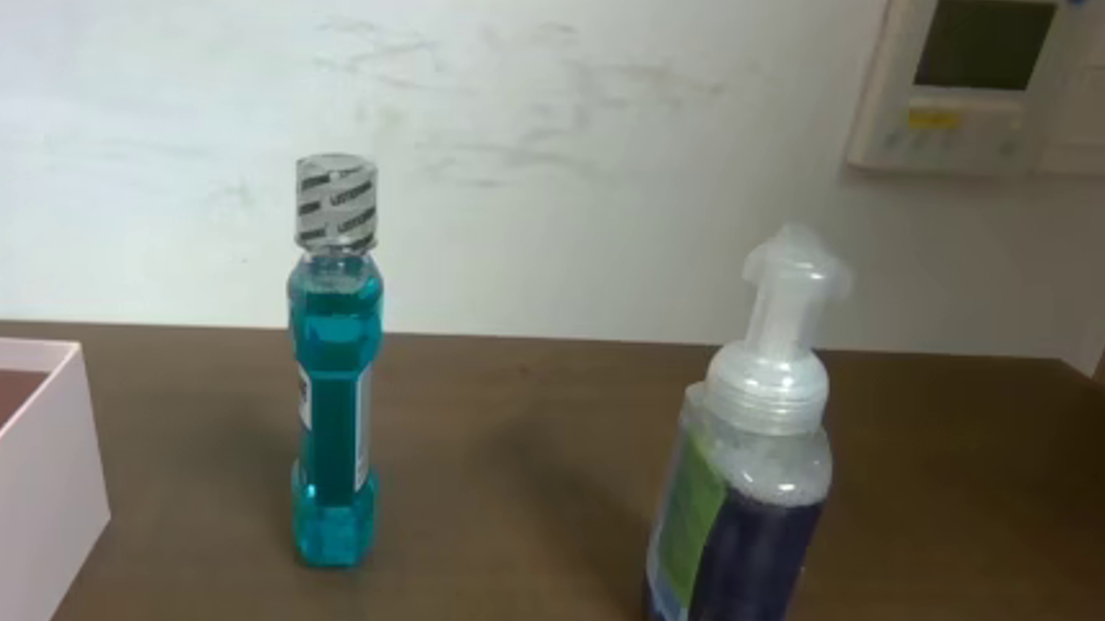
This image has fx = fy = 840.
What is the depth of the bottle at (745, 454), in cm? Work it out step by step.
Actual span ≈ 5.5 cm
Edges: (677, 438), (830, 475)
Span in pixels = √((830 − 677)² + (475 − 438)²) = 157 px
Depth = focal length × actual span ÷ span in pixels = 840 × 5.5 ÷ 157 = 29.4 cm
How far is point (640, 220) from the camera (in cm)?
59.7
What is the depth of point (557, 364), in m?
0.600
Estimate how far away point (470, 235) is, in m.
0.598
